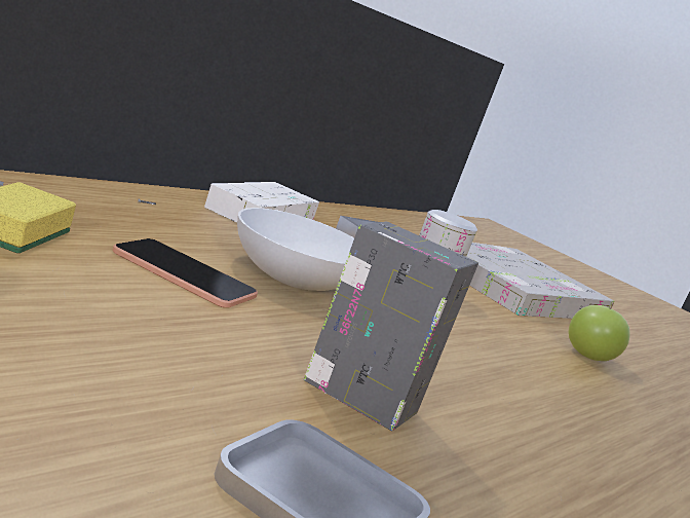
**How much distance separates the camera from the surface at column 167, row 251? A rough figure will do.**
87 cm.

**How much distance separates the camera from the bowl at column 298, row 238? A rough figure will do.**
103 cm.

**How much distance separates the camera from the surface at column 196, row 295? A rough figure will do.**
80 cm.

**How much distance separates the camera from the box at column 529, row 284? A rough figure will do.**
121 cm.

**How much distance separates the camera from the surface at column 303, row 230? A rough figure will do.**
104 cm.

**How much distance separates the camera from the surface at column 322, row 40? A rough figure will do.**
147 cm.

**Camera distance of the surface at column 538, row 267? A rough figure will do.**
136 cm.

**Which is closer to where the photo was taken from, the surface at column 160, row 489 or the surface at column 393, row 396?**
The surface at column 160, row 489.

